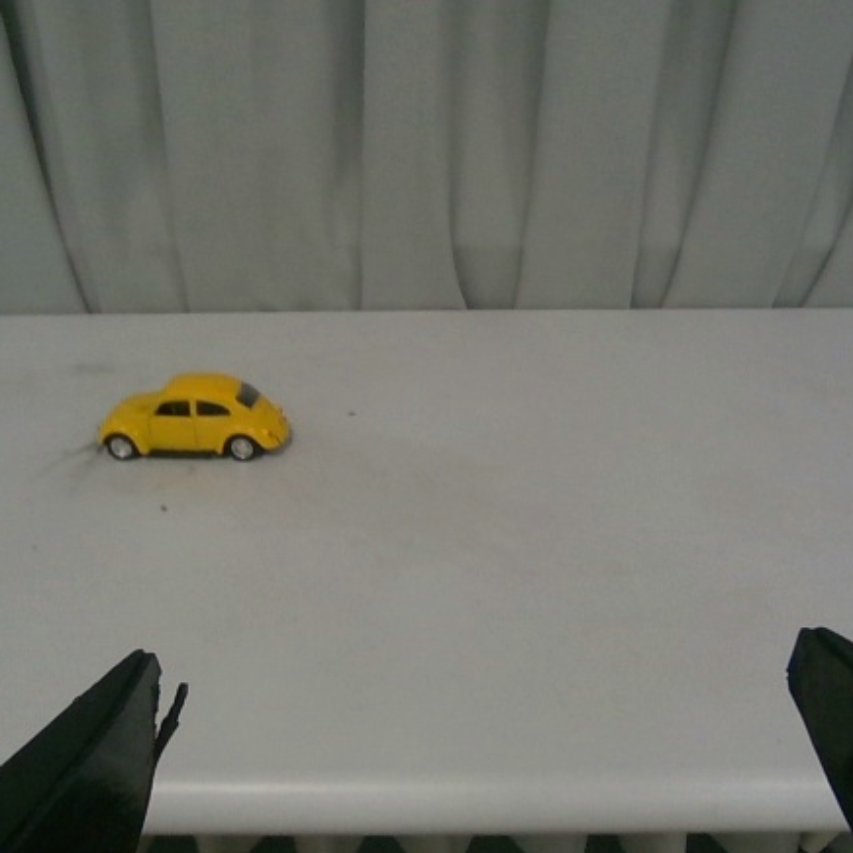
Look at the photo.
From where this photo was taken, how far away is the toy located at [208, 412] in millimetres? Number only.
482
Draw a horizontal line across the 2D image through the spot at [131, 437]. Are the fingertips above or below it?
below
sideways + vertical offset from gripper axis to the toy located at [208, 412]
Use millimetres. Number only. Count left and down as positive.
115, 136
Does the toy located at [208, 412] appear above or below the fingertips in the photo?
above
